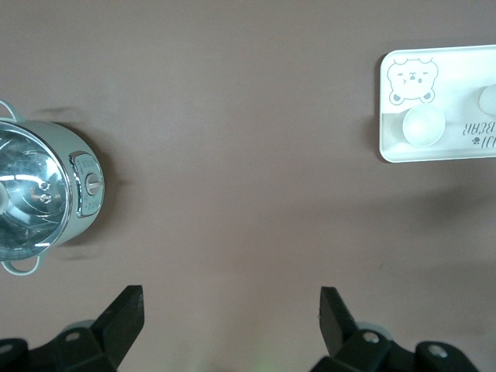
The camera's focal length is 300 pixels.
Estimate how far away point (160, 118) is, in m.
0.614
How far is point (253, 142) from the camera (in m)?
0.623
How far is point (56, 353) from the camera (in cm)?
9.9
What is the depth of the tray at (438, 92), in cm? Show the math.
Actual size ≈ 22.3 cm
Edges: (437, 48), (437, 160)
Size in the image = 160 - 48 = 112 px
Depth = focal length * actual size / size in the image = 300 * 22.3 / 112 = 59.7 cm
